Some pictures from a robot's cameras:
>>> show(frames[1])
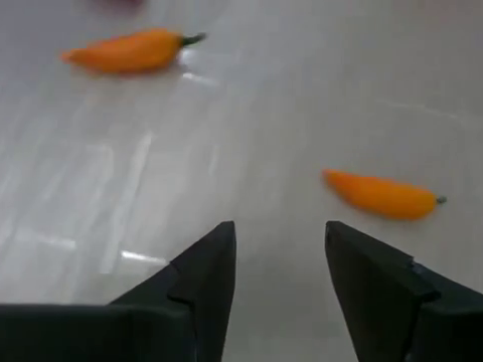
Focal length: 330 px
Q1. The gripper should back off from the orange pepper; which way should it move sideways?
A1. left

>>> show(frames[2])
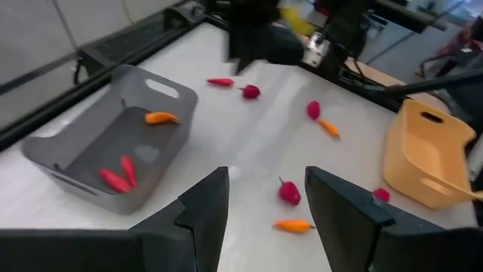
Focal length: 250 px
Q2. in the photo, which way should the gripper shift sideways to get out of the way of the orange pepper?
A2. right

